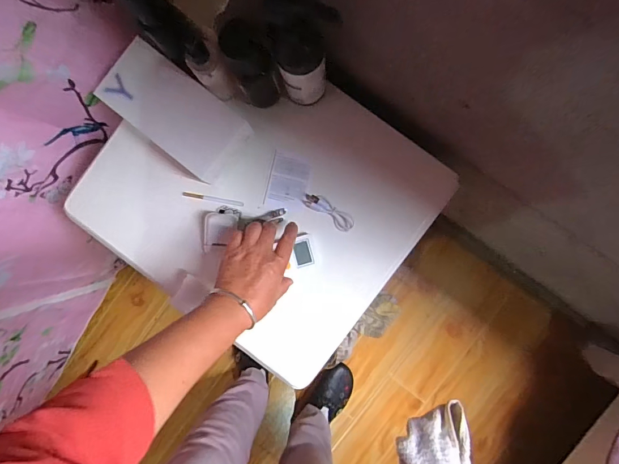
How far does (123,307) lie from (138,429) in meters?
0.832

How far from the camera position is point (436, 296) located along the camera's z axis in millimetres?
995

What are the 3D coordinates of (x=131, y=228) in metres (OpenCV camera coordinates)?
(-0.255, -0.005, 0.536)

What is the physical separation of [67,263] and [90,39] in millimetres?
454

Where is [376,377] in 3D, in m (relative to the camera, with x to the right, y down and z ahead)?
(0.182, 0.395, 1.020)

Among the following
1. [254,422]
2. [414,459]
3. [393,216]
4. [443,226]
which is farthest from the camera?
[443,226]

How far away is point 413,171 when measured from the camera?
0.502 m

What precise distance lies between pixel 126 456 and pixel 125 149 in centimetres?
40.2

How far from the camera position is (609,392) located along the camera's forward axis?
85.8 centimetres

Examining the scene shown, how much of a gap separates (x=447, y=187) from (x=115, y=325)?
0.952 meters

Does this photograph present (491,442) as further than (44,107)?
Yes

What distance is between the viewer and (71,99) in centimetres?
49.8

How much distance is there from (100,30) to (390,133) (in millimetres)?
387

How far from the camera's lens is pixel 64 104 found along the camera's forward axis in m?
0.498

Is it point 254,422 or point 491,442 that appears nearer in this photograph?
point 254,422

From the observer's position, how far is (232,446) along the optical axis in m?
0.671

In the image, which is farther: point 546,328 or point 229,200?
point 546,328

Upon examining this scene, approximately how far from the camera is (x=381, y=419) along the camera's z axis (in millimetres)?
1016

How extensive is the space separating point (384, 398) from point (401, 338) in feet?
0.564

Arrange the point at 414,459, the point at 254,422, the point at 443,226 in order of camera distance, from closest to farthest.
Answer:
1. the point at 414,459
2. the point at 254,422
3. the point at 443,226

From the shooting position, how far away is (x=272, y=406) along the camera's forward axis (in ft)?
3.427

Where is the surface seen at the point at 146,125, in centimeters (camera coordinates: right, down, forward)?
(-21.5, -14.1, 49.3)

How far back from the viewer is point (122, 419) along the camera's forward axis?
0.287 metres
